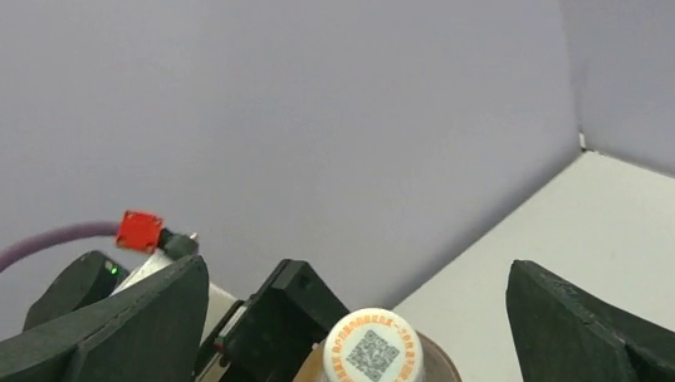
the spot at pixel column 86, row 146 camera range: 57.2cm
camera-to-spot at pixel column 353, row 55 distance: 68.8cm
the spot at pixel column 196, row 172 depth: 63.9cm
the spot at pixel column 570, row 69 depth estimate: 89.7cm
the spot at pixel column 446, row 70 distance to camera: 76.9cm
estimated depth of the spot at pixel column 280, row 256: 73.4cm
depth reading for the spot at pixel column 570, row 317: 10.0cm
